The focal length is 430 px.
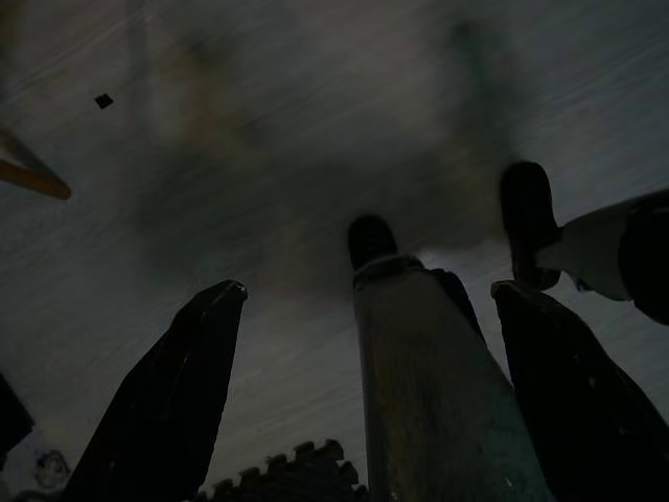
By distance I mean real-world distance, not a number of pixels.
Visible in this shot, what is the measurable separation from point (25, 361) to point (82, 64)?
45.4 cm

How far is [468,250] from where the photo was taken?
642 mm

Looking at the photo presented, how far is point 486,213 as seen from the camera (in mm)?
631

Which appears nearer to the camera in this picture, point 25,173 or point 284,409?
point 25,173

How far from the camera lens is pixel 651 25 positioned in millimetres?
579

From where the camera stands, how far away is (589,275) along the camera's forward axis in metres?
0.41

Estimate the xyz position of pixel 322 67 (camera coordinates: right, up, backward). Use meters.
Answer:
(-0.022, 0.255, -0.592)

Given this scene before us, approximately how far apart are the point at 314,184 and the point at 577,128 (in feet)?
1.27

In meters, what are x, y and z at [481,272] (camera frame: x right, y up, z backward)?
(0.220, -0.035, -0.650)

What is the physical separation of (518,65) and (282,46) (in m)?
0.33

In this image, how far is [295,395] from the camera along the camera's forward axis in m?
0.68

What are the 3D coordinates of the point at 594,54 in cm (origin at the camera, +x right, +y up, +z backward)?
(35.6, 27.1, -58.6)

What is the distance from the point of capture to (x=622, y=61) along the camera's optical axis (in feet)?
1.93

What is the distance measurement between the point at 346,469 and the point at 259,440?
0.15 metres

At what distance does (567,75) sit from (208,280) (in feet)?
1.96

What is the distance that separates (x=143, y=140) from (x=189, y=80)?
0.354 feet

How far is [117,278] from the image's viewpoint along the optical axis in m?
0.64

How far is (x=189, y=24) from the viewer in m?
0.58

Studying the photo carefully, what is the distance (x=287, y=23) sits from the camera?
1.903 ft
